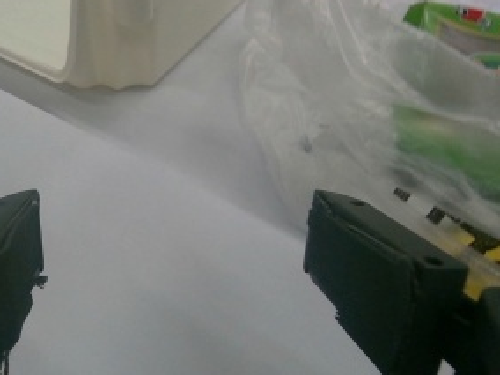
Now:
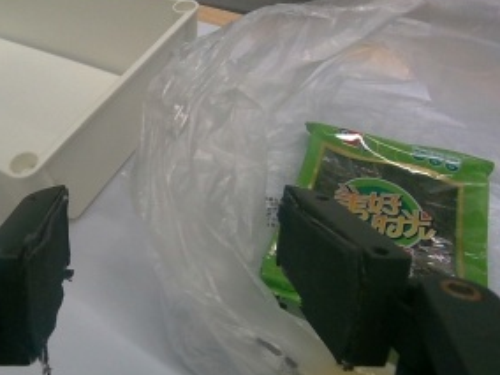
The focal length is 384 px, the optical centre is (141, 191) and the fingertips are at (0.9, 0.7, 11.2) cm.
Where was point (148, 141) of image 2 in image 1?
out of view
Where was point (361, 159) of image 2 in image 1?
[484, 36]
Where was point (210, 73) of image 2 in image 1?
out of view
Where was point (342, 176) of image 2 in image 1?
[464, 49]
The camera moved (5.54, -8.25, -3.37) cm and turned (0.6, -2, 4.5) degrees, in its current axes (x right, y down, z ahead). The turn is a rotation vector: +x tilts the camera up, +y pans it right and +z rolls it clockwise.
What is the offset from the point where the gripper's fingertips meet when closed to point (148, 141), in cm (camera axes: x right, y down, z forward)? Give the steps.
In image 1: out of view, so can't triangulate
Depth by eye: about 17.6 cm
Right of the camera = (x - centre x) * depth / focal length = (148 - 141) * 17.6 / 384 = 0.3 cm
Down from the camera = (y - centre y) * depth / focal length = (141 - 191) * 17.6 / 384 = -2.3 cm
From the fingertips = (right, down, depth) - fingertips = (0.3, -2.3, 17.6) - (0.9, 0.7, 11.2) = (-0.6, -3.0, 6.4) cm
Between the fingers? no
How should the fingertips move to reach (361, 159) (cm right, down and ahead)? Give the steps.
In image 1: (484, 36)
Lens distortion: small
Without the rotation = (484, 36) rotated by (-0.6, 2, -4.5) degrees = (494, 8)
Parallax in y = 8 - 159 = -151 px
Pixels from centre = 8 - 191 = -183 px
Depth = (focal length * move down - pixels from centre * move ahead) / parallax = (384 * (-8.25) - (-183) * (-3.37)) / (-151) = (-3168 - 616.71) / (-151) = -3784.71 / (-151) = 25.1 cm
Right of the camera = (x - centre x) * depth / focal length = (361 - 141) * 25.1 / 384 = 14.4 cm
Down from the camera = (y - centre y) * depth / focal length = (159 - 191) * 25.1 / 384 = -2.1 cm
From the fingertips = (right, down, depth) - fingertips = (14.4, -2.1, 25.1) - (0.9, 0.7, 11.2) = (13.5, -2.8, 13.9) cm
Between the fingers? no
